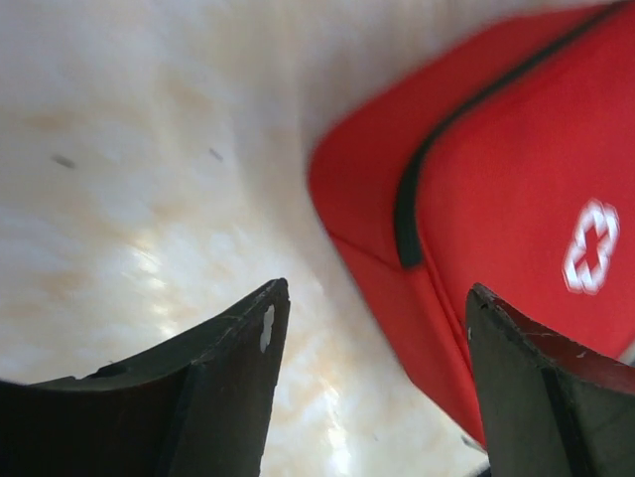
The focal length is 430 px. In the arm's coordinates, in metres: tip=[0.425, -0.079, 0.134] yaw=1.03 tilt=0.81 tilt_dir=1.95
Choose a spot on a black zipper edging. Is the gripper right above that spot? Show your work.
Black zipper edging: pixel (408, 243)
Where the gripper would land: (262, 228)
Offset right in the image: about 0.035 m
Offset up in the image: about 0.007 m, after correcting for the viewing angle (in raw pixels, the point is below the landing spot)
Image right, in the arm's axes = (cos(yaw), sin(yaw)) = (cos(1.03), sin(1.03)) = (0.515, 0.857)
Image up, in the arm's axes = (-sin(yaw), cos(yaw)) = (-0.857, 0.515)
Move = offset right * image right + offset up * image up = 0.035 * (0.515, 0.857) + 0.007 * (-0.857, 0.515) = (0.012, 0.034) m
Goal = tip + move = (0.425, -0.079) + (0.012, 0.034) = (0.437, -0.045) m
Length of the move = sqrt(0.012^2 + 0.034^2) = 0.036 m
Lined up (within 0.02 m)? 0.036 >= 0.02, so no
